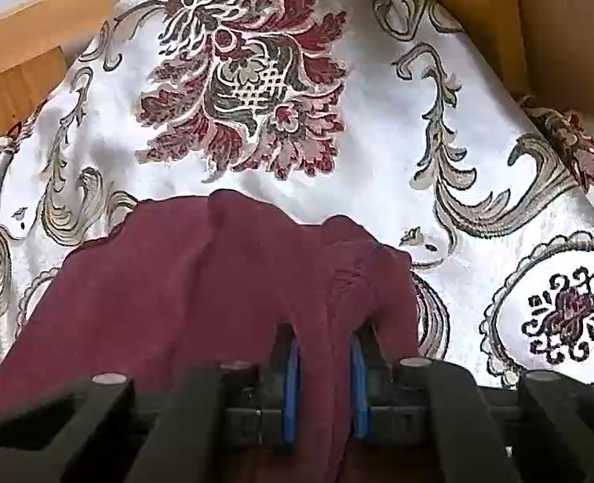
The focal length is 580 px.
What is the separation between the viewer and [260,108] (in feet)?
1.202

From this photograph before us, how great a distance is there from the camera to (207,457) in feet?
0.230

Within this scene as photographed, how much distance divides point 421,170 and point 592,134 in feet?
0.315

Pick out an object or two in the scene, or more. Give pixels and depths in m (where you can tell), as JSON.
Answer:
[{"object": "maroon garment", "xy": [208, 282]}, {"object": "bedcover", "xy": [553, 203], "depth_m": 0.221}]

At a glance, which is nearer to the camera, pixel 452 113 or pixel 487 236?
pixel 487 236

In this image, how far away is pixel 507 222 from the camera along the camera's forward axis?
24.4 cm

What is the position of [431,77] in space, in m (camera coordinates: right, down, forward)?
(0.082, -0.100, 0.340)

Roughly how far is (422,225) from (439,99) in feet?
0.284

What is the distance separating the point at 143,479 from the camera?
2.52 inches

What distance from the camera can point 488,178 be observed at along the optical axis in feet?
0.885

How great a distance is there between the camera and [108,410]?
0.268 feet

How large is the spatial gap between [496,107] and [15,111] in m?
0.484

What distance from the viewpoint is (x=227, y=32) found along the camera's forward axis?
39.1 centimetres

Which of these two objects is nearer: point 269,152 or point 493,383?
point 493,383

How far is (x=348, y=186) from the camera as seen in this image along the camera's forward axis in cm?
33.3

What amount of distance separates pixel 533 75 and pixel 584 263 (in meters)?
0.199

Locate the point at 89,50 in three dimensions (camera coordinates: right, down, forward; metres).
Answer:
(-0.190, -0.170, 0.486)

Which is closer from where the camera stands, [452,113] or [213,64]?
[452,113]
